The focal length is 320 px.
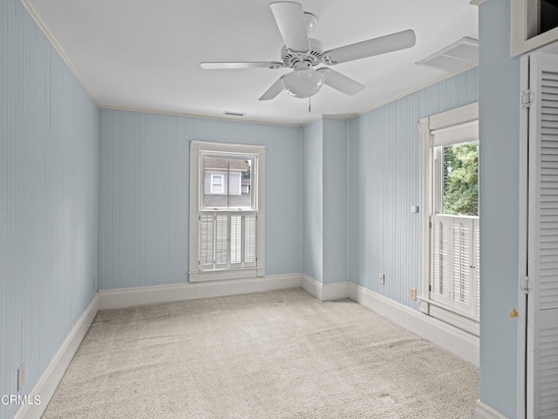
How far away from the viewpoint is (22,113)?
5.80 ft

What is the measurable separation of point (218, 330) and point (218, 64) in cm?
263

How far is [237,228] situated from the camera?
4.71m

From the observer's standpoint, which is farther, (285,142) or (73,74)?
(285,142)

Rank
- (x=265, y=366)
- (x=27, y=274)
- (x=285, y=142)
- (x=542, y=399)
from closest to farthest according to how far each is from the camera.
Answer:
(x=542, y=399), (x=27, y=274), (x=265, y=366), (x=285, y=142)

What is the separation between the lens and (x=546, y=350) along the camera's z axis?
1576 millimetres

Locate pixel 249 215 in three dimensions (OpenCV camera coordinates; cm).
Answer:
(-44, 9, 477)

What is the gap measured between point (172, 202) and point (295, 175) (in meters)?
1.90

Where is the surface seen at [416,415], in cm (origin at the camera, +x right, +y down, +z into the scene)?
(89, 133, 213)

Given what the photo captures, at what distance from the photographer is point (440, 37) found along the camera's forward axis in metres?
2.34

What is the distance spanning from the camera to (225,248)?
15.2ft

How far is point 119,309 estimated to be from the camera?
157 inches

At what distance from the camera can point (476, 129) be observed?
2.83m

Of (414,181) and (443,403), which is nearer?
(443,403)

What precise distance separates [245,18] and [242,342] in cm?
275

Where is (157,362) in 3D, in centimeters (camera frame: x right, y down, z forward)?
(-105, 131, 274)

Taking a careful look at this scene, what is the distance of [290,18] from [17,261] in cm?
192

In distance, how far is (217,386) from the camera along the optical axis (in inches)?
95.3

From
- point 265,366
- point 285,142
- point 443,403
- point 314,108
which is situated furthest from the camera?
point 285,142

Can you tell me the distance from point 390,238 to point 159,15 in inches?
125

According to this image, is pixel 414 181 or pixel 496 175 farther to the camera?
pixel 414 181

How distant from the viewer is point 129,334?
10.8 ft

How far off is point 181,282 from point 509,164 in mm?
3856
